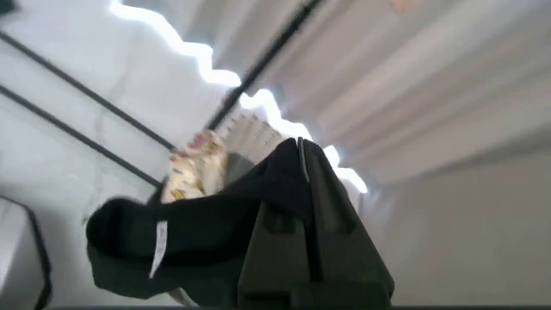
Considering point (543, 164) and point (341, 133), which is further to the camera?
point (341, 133)

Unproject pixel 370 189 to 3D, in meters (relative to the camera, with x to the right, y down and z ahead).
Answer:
(0.520, 0.183, 1.472)

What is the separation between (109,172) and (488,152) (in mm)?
1365

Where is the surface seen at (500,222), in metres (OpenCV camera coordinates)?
(0.783, 0.234, 0.937)

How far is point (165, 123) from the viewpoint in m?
1.025

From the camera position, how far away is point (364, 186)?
1.493 metres

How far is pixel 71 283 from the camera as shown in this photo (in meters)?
0.707

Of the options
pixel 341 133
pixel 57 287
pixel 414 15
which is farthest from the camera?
pixel 341 133

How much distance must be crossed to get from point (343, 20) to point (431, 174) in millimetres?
786

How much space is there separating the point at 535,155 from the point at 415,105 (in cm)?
43.2

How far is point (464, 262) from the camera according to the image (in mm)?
960

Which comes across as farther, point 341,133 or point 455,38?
point 341,133

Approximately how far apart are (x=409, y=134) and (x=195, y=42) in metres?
0.984

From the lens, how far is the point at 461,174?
1137 mm

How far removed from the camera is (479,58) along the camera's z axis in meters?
0.878

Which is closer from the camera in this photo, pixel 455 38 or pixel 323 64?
pixel 455 38

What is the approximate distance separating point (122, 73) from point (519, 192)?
1459mm

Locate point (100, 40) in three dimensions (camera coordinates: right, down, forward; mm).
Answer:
(-624, -414, 991)

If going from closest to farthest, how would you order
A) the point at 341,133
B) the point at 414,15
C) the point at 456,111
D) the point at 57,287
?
the point at 57,287, the point at 414,15, the point at 456,111, the point at 341,133

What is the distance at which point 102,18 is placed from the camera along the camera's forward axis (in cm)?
101.9

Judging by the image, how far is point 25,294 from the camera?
476mm

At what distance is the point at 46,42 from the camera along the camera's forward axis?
88.8cm

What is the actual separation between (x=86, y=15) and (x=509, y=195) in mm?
1638
